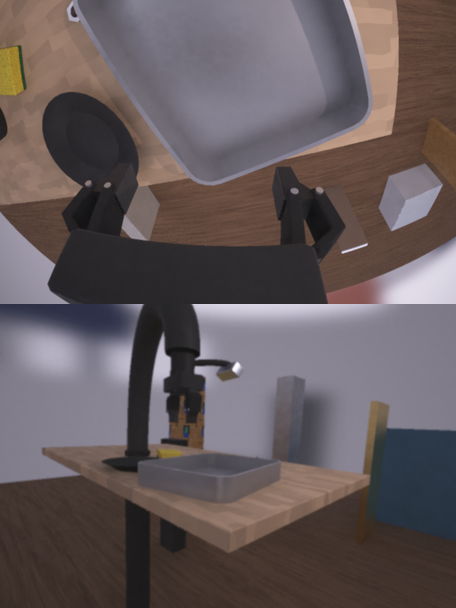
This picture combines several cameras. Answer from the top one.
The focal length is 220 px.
### Is the sponge at a distance of less than 0.7 m from the tips of the gripper fingers? Write 1 for yes and 0 for no.
1

